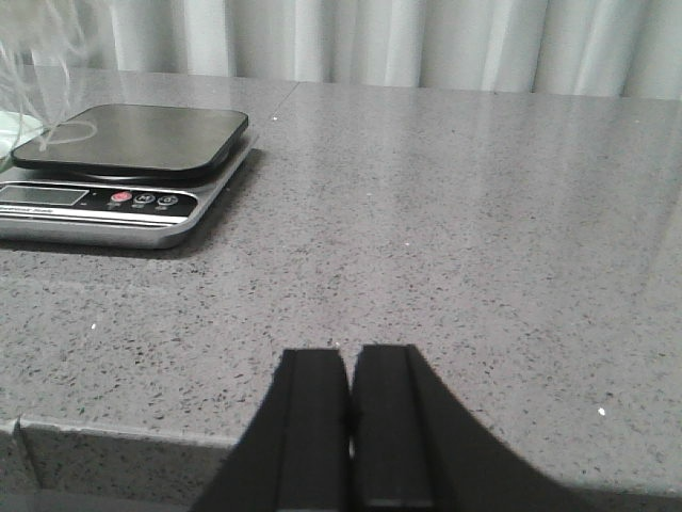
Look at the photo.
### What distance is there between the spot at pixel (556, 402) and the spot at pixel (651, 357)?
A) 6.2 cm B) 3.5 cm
A)

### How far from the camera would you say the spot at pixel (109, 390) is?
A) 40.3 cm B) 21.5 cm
B)

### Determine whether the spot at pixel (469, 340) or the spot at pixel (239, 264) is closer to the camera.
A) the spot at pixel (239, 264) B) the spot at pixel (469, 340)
B)

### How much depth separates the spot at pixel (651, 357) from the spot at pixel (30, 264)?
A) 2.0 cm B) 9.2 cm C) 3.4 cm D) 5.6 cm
D)

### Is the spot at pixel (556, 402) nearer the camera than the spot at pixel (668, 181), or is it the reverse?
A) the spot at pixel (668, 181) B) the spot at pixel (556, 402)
B)

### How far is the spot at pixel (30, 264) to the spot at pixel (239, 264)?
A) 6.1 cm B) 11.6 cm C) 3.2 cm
B)

